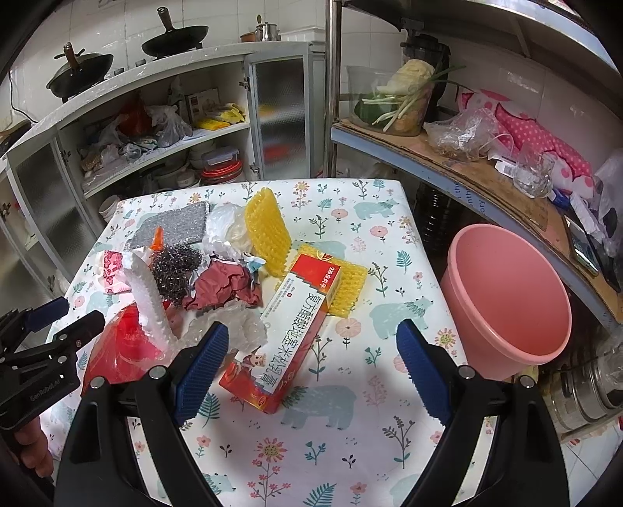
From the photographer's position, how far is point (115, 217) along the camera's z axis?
0.323 meters

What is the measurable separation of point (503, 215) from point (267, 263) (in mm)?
387

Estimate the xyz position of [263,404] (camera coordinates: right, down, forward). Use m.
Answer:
(-0.033, 0.099, 0.137)

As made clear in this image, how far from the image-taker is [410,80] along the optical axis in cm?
37.7

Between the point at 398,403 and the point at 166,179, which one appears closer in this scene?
the point at 398,403

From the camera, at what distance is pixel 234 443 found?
0.430 ft

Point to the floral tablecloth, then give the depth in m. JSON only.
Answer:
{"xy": [350, 428], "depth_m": 0.142}

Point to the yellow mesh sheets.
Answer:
(268, 233)

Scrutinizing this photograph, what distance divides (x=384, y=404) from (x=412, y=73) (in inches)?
23.44

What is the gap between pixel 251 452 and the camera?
0.127 meters

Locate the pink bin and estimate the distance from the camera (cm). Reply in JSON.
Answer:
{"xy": [506, 300], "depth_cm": 31.3}

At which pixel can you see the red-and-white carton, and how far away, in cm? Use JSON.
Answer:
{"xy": [292, 331], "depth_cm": 17.2}

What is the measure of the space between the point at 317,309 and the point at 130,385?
0.472ft

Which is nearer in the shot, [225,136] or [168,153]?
[168,153]

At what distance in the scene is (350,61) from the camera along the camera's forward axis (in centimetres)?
74.5

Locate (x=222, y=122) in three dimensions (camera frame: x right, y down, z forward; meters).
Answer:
(-0.386, -0.579, 0.863)

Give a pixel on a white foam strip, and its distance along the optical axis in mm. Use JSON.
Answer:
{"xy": [147, 296], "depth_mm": 154}

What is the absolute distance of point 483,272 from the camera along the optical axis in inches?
12.84

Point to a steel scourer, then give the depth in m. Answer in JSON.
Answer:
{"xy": [174, 269], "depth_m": 0.190}

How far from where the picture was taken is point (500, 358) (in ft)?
0.562

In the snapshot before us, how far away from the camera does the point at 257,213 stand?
20.6 centimetres

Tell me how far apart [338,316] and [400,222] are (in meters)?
0.158

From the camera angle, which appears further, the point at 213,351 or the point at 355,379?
the point at 355,379
